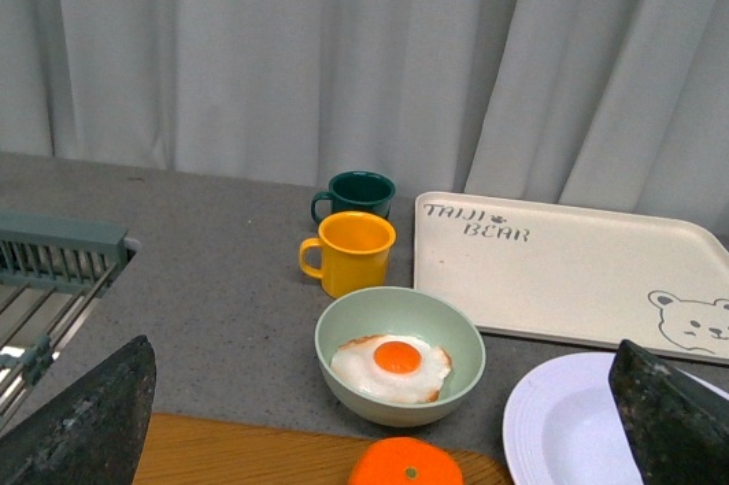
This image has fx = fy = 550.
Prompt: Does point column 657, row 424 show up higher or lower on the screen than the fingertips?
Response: Lower.

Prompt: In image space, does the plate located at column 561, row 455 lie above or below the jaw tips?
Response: Below.

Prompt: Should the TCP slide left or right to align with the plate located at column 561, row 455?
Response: Right!

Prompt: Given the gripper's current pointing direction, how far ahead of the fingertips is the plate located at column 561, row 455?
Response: Approx. 19.7 centimetres.

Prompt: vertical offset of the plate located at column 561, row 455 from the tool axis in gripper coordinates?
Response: 26.3 centimetres down.

